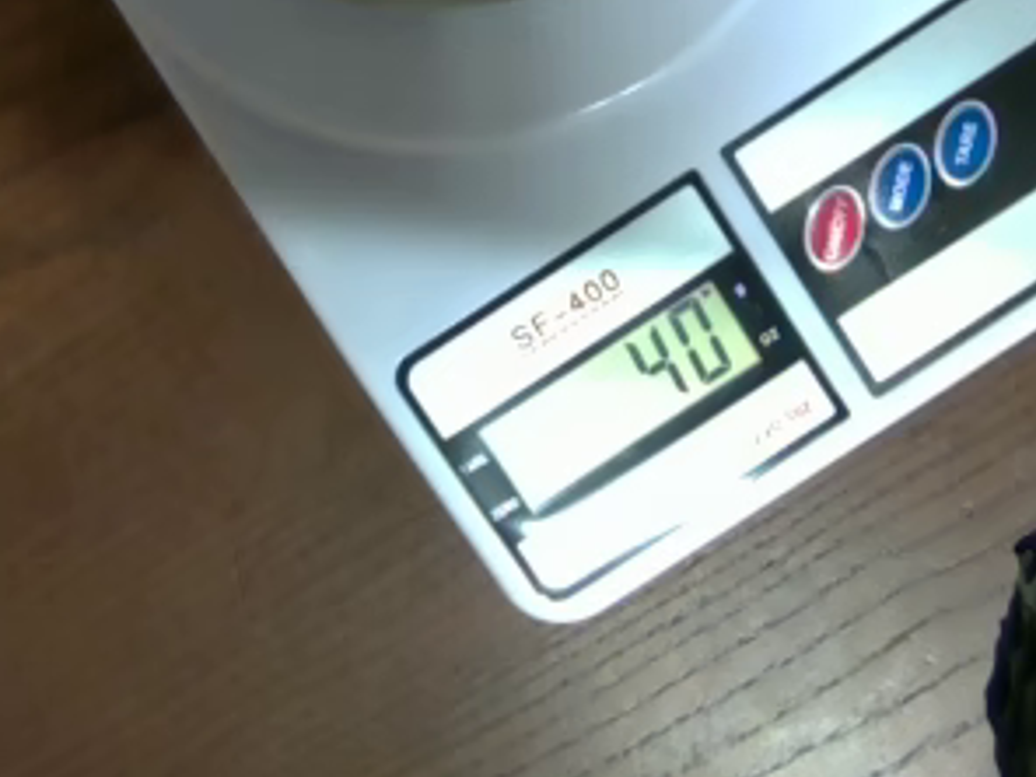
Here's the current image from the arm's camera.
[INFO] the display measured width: 0.018 m
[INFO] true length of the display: 0.051 m
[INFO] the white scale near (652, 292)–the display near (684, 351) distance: 0.013 m
